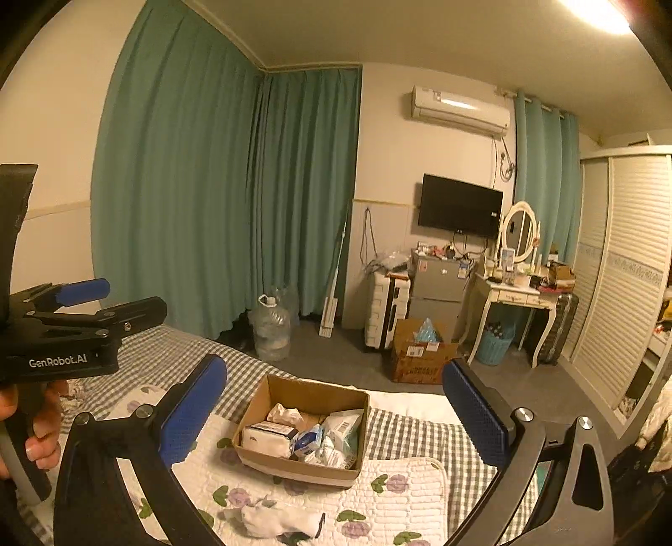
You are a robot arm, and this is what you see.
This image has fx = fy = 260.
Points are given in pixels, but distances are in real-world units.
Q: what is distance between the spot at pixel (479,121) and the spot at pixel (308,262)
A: 6.4 feet
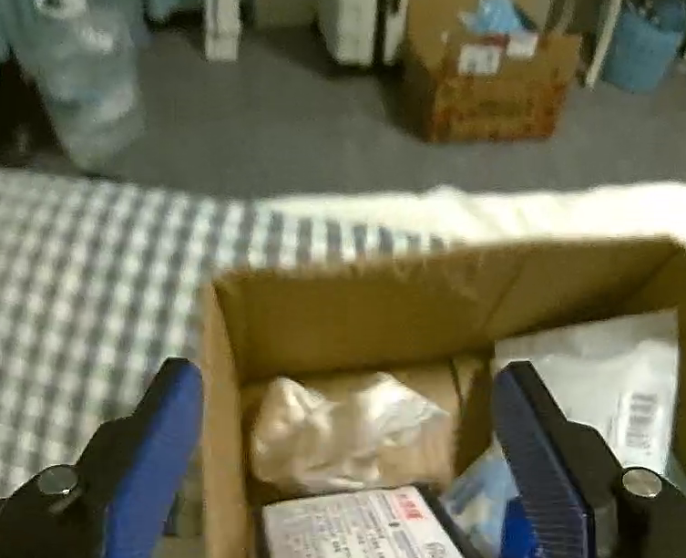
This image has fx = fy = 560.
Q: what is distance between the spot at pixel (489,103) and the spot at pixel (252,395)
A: 4.2 feet
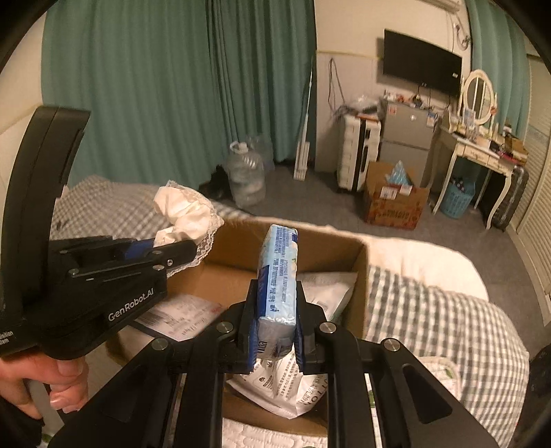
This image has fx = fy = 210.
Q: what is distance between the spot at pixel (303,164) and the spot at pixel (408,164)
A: 3.0 feet
